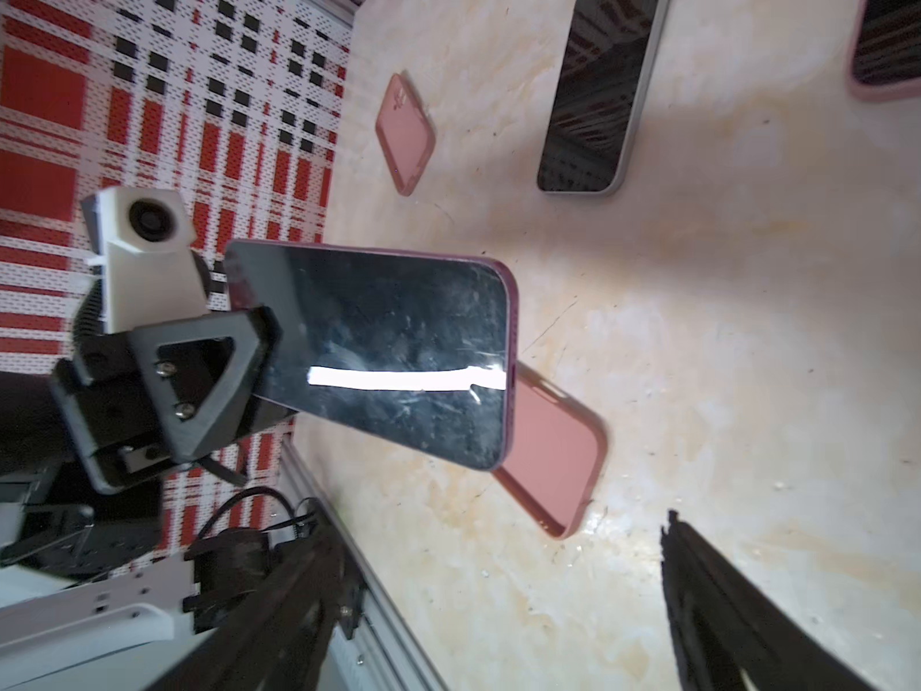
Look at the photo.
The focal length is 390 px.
Prompt: Moving the bare phone located at (615, 30) and the purple-edged phone located at (392, 356) only sideways so that one eclipses the other as seen from the camera, which does the eclipsing, the purple-edged phone located at (392, 356) or the bare phone located at (615, 30)?
[1] the purple-edged phone [2] the bare phone
Response: [1]

Prompt: Suppose the image is a map with north at the bottom. Is the bare phone located at (615, 30) north of the purple-edged phone located at (392, 356)?
[1] no [2] yes
Response: [1]

Prompt: Which edge of the bare phone located at (615, 30), left or right as the camera sees it, should a person grab to hold it at the end farthest from the gripper?
[1] right [2] left
Response: [1]

Prompt: If a laser pointer held at the purple-edged phone located at (392, 356) put its dot on the bare phone located at (615, 30), in which direction across the image was it shining, right or left?
[1] right [2] left
Response: [1]

Prompt: If a point cloud filter discards everything nearer than a cutoff distance, which of the bare phone located at (615, 30) or the purple-edged phone located at (392, 356) could survive while the other is cut?
[1] the purple-edged phone [2] the bare phone
Response: [2]

